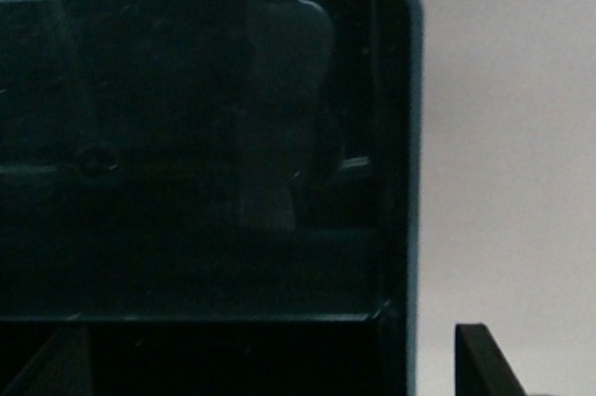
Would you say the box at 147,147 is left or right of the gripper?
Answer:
left
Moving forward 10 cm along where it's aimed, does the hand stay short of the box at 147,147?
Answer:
yes
